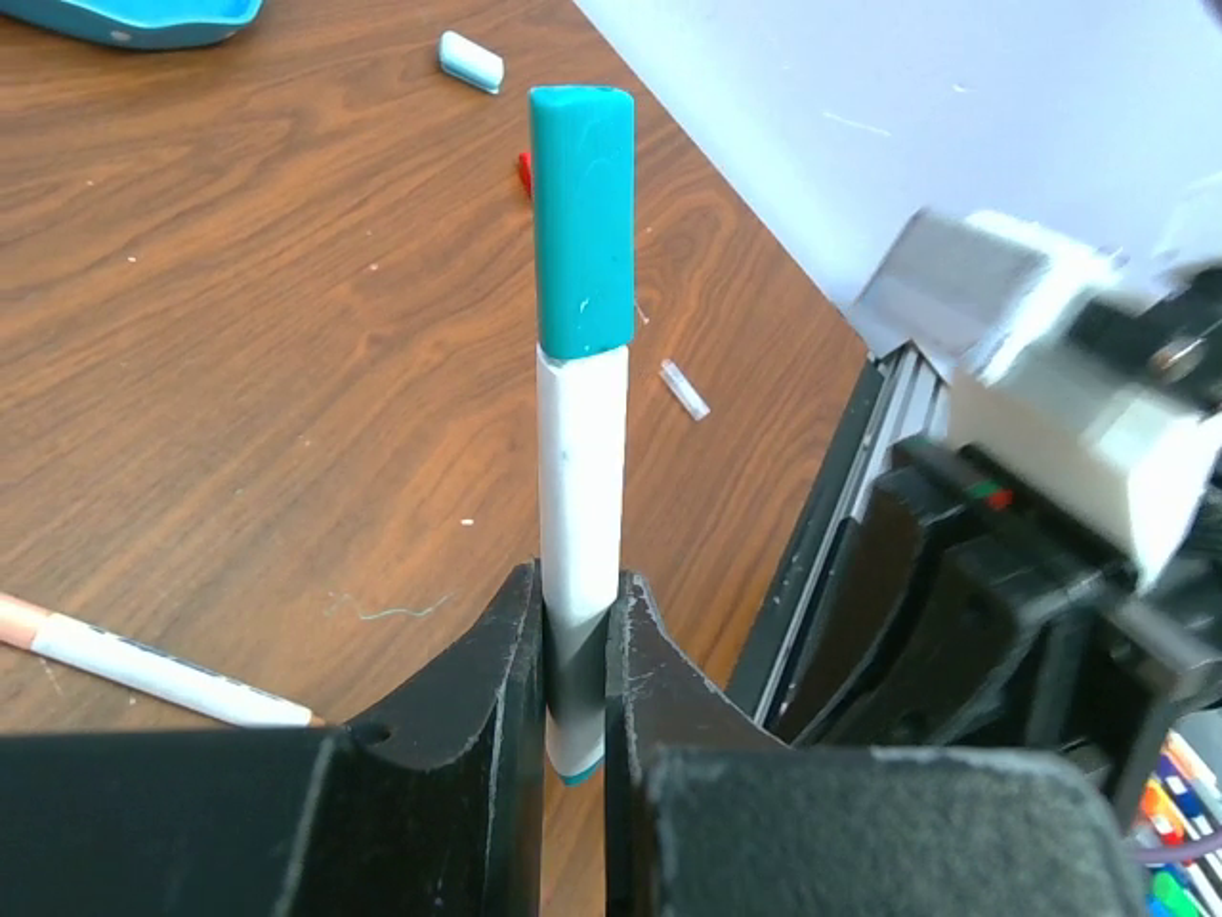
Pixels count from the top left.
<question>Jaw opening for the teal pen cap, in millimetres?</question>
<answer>Something like 11 mm.</answer>
